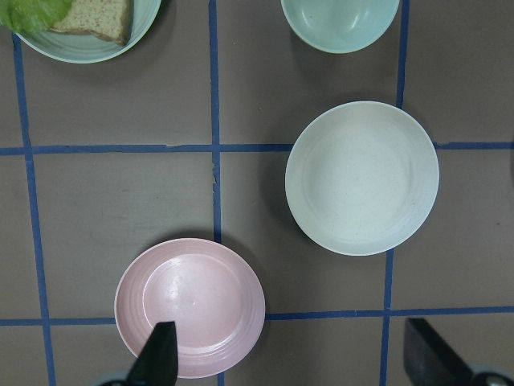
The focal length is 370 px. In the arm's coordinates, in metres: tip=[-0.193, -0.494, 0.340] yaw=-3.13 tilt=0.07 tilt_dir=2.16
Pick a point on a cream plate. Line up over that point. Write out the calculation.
Cream plate: pixel (361, 178)
Where the gripper would land: (258, 194)
Offset right in the picture ≈ 0.139 m
Offset up in the picture ≈ 0.021 m
Picture right, in the arm's axes = (cos(yaw), sin(yaw)) = (cos(-3.13), sin(-3.13)) = (-1.000, -0.012)
Picture up, in the arm's axes = (-sin(yaw), cos(yaw)) = (0.012, -1.000)
Move = offset right * picture right + offset up * picture up = 0.139 * (-1.000, -0.012) + 0.021 * (0.012, -1.000) = (-0.139, -0.023) m
Goal = tip + move = (-0.193, -0.494) + (-0.139, -0.023) = (-0.332, -0.517) m
Distance to move = sqrt((-0.139)^2 + (-0.023)^2) = 0.141 m
Lined up already (within 0.02 m)? 0.141 >= 0.02, so no
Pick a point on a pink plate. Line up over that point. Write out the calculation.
Pink plate: pixel (190, 307)
Where the gripper would land: (258, 194)
Offset right in the picture ≈ -0.100 m
Offset up in the picture ≈ -0.164 m
Picture right, in the arm's axes = (cos(yaw), sin(yaw)) = (cos(-3.13), sin(-3.13)) = (-1.000, -0.012)
Picture up, in the arm's axes = (-sin(yaw), cos(yaw)) = (0.012, -1.000)
Move = offset right * picture right + offset up * picture up = -0.100 * (-1.000, -0.012) + (-0.164) * (0.012, -1.000) = (0.098, 0.165) m
Goal = tip + move = (-0.193, -0.494) + (0.098, 0.165) = (-0.095, -0.329) m
Distance to move = sqrt(0.098^2 + 0.165^2) = 0.192 m
Lined up already (within 0.02 m)? 0.192 >= 0.02, so no
